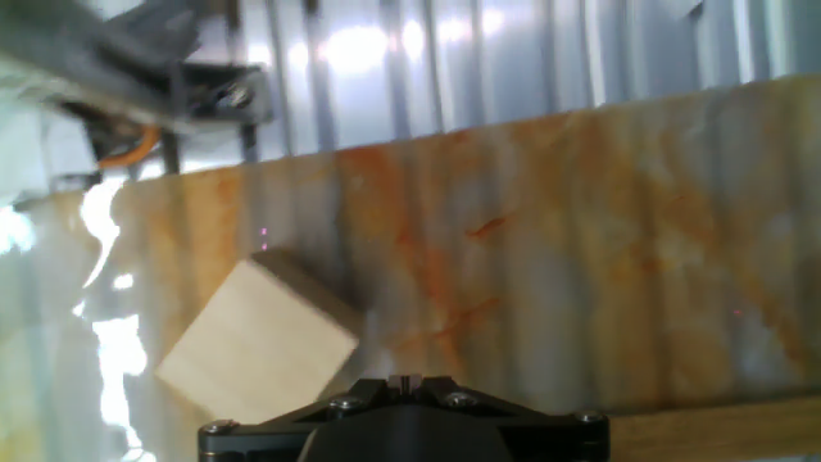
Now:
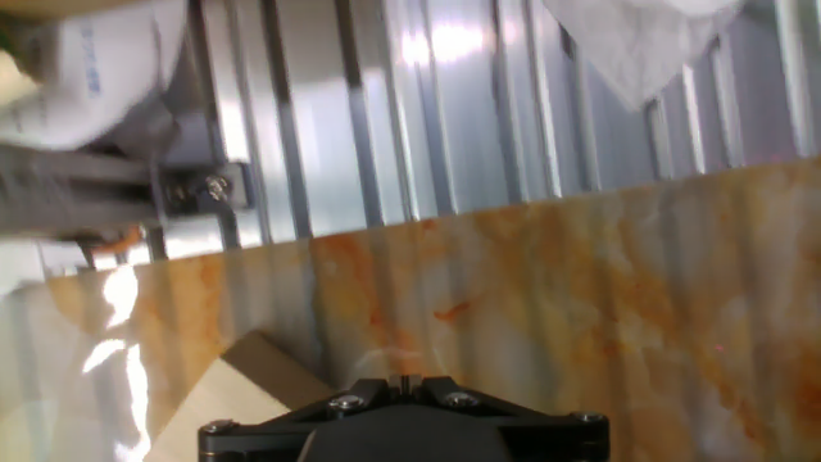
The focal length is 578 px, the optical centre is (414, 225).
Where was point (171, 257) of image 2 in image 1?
[185, 171]
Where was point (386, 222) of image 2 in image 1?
[414, 134]
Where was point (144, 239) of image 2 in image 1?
[157, 153]
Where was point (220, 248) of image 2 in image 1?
[238, 162]
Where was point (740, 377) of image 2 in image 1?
[783, 296]
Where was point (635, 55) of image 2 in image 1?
out of view
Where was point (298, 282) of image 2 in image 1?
[322, 198]
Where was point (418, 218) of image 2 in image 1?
[449, 130]
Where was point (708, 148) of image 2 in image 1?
[754, 56]
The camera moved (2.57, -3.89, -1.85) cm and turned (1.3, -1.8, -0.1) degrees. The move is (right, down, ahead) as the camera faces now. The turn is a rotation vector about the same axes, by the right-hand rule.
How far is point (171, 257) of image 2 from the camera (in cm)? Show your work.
Match in image 1: (185, 171)
Lens distortion: small
Without the rotation = (185, 171) rotated by (-1.3, 1.8, 0.1) degrees = (206, 184)
Shift in y = 184 - 257 = -73 px
Pixels from centre = 184 - 225 = -41 px
Depth = (focal length * move down - pixels from centre * move ahead) / shift = (578 * (-3.89) - (-41) * (-1.85)) / (-73) = (-2248.42 - 75.85) / (-73) = -2324.27 / (-73) = 31.8 cm
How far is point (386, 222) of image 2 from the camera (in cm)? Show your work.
Match in image 1: (414, 134)
Lens distortion: small
Without the rotation = (414, 134) rotated by (-1.3, 1.8, 0.1) degrees = (432, 147)
Shift in y = 147 - 222 = -75 px
Pixels from centre = 147 - 225 = -78 px
Depth = (focal length * move down - pixels from centre * move ahead) / shift = (578 * (-3.89) - (-78) * (-1.85)) / (-75) = (-2248.42 - 144.3) / (-75) = -2392.72 / (-75) = 31.9 cm
